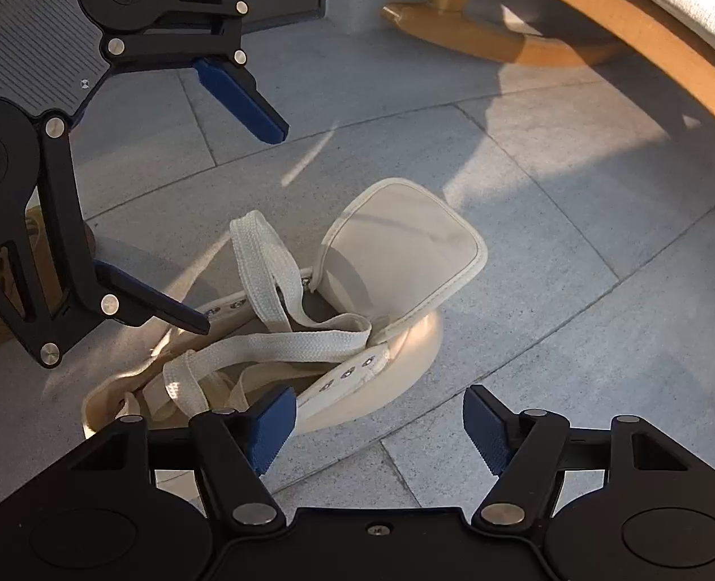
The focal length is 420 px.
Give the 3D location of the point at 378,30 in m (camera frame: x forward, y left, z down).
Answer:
(0.592, -0.029, -0.420)

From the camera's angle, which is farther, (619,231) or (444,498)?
(619,231)

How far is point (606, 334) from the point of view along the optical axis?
0.340 meters

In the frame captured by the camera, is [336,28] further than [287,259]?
Yes

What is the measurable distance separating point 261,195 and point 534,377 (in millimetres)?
292

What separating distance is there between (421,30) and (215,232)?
0.314 meters

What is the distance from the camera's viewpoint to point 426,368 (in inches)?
10.79

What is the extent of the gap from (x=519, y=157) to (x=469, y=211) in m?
0.125

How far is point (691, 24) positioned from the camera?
0.569ft

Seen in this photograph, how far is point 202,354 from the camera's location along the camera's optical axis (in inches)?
8.80

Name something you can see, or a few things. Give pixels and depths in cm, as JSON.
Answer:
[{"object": "shoe", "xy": [383, 357], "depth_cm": 24.7}]

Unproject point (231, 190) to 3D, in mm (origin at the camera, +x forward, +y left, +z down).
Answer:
(389, 122, -96)

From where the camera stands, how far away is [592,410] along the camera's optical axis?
302mm

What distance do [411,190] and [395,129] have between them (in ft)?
0.782

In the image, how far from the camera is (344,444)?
0.279m

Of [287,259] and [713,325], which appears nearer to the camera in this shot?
[287,259]

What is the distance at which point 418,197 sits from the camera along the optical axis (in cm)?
24.8

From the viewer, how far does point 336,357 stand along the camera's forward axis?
0.724 ft
